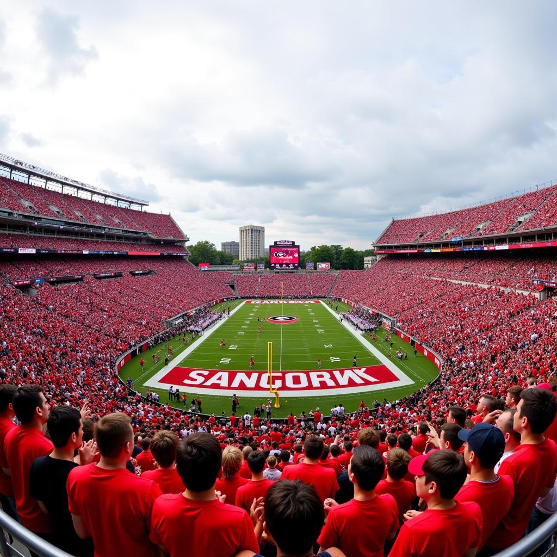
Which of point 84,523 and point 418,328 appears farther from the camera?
point 418,328

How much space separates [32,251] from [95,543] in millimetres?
42404

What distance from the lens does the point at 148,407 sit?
1675cm

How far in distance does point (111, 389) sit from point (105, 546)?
19.8 m

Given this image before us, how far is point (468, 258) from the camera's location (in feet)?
158

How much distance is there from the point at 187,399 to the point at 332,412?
9189 millimetres

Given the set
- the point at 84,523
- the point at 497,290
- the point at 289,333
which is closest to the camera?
the point at 84,523

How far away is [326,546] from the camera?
2.81m

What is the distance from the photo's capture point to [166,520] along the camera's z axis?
2.41 m

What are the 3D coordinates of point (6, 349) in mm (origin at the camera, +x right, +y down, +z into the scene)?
(-14166, 3694, 17750)

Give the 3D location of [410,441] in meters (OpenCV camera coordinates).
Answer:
(2.34, 2.88, 6.02)

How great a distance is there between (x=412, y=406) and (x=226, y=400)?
10.8m

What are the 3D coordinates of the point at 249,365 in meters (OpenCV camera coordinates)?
(-2.27, 6.90, 27.12)

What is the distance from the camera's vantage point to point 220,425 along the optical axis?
1689cm

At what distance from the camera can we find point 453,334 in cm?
2784

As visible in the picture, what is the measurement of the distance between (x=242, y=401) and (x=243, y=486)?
1786 cm

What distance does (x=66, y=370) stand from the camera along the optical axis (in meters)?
19.5

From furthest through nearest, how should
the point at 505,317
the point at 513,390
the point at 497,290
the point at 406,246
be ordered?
the point at 406,246 > the point at 497,290 > the point at 505,317 > the point at 513,390

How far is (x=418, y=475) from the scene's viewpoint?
10.0 feet

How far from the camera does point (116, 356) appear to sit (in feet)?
85.7

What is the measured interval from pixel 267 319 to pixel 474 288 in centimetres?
2466

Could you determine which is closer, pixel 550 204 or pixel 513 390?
pixel 513 390

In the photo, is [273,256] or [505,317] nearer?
[505,317]
